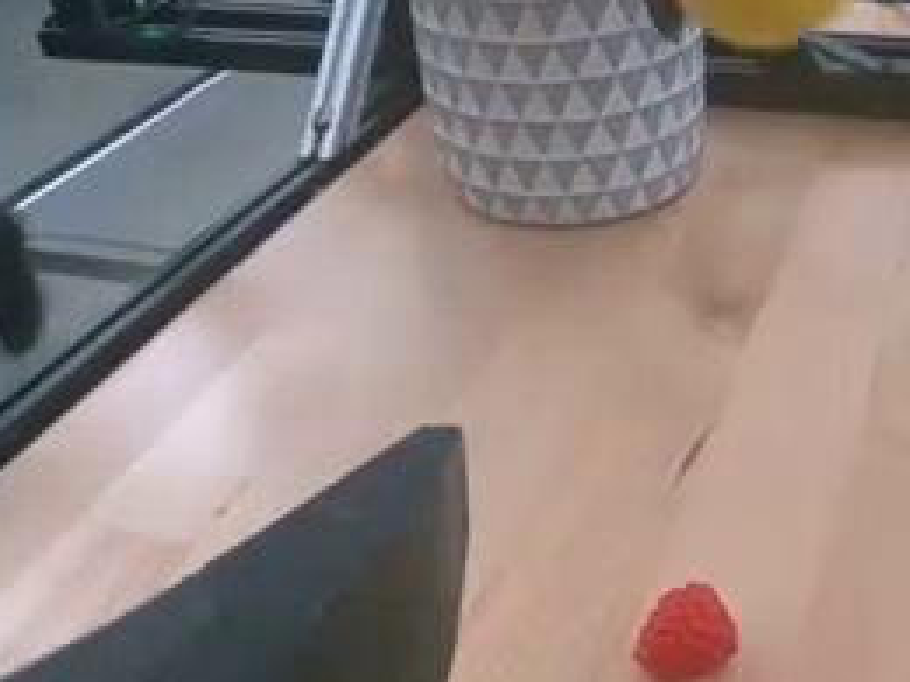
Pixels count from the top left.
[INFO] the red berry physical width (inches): 1
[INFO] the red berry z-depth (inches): 12
